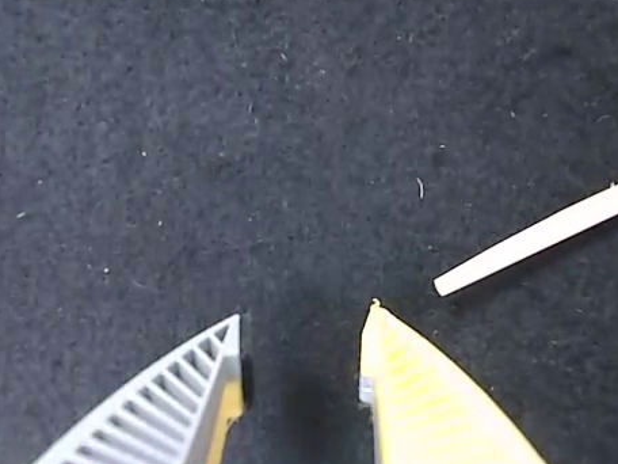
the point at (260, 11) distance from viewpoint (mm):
151
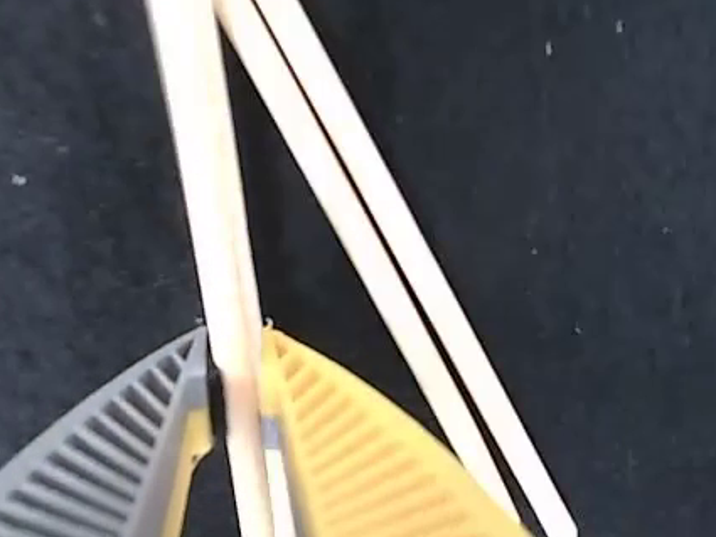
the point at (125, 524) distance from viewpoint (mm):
84
